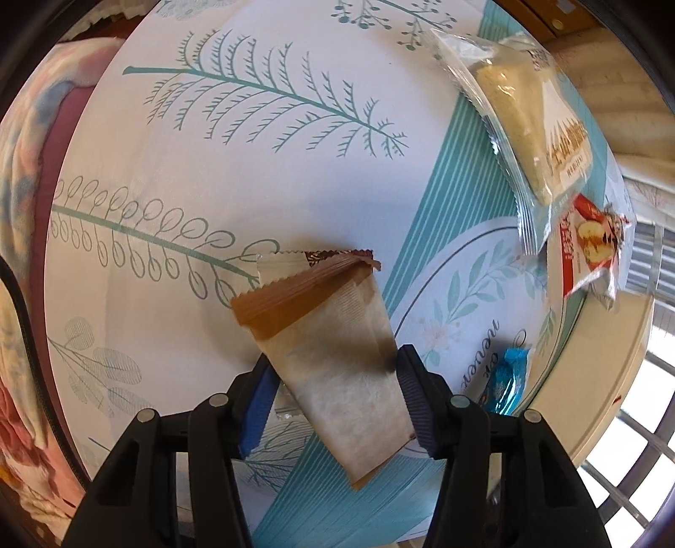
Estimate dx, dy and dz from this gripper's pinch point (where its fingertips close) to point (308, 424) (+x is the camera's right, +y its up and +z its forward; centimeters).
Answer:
(-1.6, -4.8, 0.9)

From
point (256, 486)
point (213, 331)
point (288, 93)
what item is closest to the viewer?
point (288, 93)

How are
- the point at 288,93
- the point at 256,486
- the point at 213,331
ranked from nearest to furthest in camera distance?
the point at 288,93 → the point at 213,331 → the point at 256,486

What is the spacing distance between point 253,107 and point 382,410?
15.5cm

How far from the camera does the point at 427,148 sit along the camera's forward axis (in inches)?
4.36

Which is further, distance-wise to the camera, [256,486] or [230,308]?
[256,486]

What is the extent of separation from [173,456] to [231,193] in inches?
4.14

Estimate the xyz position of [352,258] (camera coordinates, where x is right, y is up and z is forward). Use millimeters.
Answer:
(6, 11, 100)

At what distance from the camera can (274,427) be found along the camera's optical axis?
0.135 m

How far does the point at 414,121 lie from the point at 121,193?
0.147m

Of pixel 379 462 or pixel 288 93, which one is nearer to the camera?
pixel 288 93

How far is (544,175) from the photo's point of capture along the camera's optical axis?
0.101 metres

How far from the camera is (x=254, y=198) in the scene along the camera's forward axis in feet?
0.335

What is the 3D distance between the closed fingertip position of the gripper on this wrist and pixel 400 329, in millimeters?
36

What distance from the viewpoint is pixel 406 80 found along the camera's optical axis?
9.9 centimetres

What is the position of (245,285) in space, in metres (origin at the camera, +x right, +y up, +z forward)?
(-0.040, 0.000, 0.111)

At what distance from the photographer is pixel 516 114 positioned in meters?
0.088

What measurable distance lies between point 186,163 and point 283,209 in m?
0.051

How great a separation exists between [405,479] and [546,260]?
8.61 inches

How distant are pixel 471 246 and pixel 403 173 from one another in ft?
0.186

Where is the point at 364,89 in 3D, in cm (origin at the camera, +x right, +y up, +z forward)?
(1.4, 9.4, 9.7)

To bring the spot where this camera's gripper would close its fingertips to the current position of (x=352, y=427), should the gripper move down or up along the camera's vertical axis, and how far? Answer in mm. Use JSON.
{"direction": "down", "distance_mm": 34}

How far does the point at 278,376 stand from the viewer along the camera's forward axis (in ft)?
0.338

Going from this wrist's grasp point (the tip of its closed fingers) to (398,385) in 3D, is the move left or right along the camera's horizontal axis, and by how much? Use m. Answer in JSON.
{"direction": "right", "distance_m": 0.032}

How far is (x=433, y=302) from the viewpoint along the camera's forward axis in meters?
0.133

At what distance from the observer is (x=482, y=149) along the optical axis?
0.116 metres
